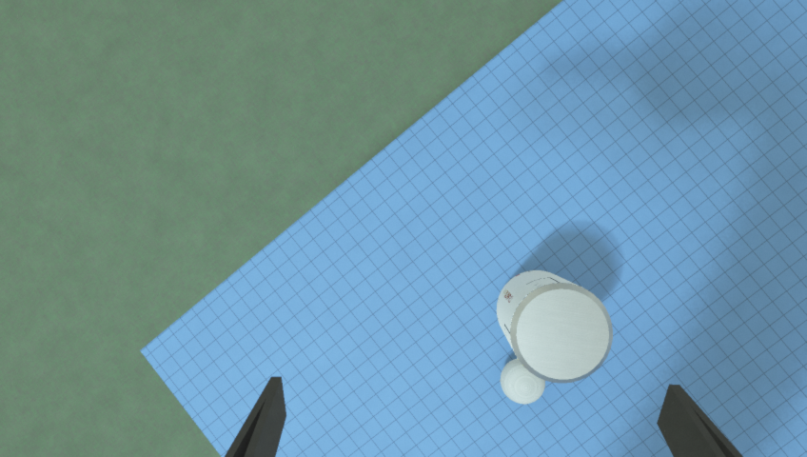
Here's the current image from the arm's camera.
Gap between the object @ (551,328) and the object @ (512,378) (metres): 0.007 m
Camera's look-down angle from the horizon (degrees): 85°
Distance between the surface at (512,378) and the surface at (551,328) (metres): 0.097 m
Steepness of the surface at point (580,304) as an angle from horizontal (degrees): 0°
